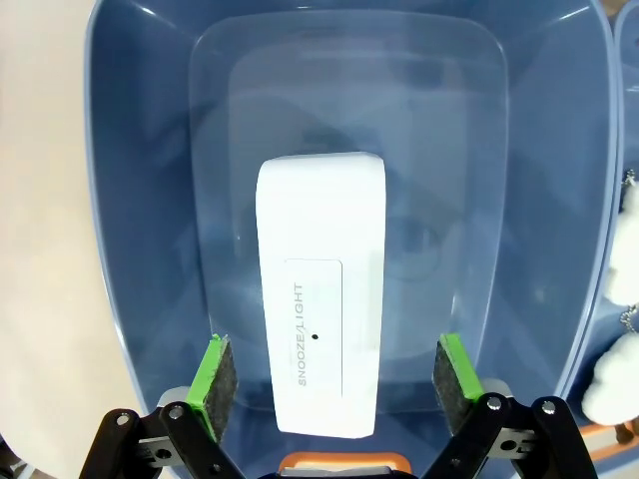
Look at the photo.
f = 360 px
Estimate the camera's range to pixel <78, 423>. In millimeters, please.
288
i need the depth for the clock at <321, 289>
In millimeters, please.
133
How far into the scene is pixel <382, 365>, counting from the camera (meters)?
0.231
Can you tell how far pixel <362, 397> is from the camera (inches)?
5.8
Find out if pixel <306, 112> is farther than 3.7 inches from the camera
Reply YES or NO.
YES
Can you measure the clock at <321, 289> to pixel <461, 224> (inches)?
4.3
